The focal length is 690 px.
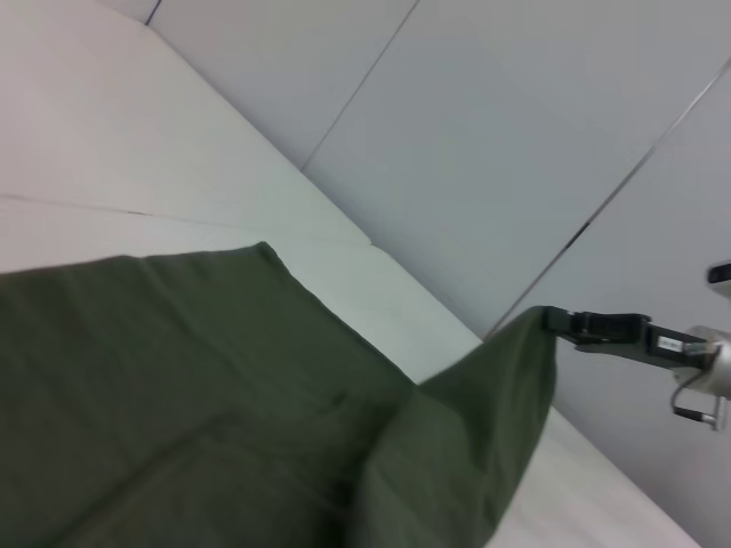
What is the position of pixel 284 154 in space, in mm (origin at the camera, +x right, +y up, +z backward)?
(-117, 199, -1111)

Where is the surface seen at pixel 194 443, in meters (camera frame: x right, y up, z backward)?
(-0.088, -0.089, -0.378)

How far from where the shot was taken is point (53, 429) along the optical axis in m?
0.320

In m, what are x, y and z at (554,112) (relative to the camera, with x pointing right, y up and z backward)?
(0.263, 0.223, -0.936)

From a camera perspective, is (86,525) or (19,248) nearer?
(86,525)

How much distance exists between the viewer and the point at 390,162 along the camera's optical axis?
103.8cm

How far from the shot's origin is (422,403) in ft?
1.826

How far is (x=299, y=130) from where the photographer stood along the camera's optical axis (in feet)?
3.607

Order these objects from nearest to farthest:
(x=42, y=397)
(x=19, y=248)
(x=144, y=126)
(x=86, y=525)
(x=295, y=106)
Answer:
(x=86, y=525), (x=42, y=397), (x=19, y=248), (x=144, y=126), (x=295, y=106)

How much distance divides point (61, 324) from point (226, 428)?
0.359 feet

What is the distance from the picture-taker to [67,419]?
333 mm

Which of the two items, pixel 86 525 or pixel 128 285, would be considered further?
pixel 128 285

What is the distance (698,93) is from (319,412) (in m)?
0.665

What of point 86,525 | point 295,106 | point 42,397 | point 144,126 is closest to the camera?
point 86,525

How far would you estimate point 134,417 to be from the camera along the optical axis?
14.38 inches

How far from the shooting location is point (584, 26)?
91.6 centimetres

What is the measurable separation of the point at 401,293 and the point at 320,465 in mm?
463

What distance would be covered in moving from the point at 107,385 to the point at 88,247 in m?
0.141

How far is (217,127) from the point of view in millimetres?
964

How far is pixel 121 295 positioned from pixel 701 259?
2.332ft

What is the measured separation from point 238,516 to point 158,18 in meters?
1.051

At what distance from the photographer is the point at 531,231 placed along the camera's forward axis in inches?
37.55

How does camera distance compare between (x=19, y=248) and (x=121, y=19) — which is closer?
(x=19, y=248)
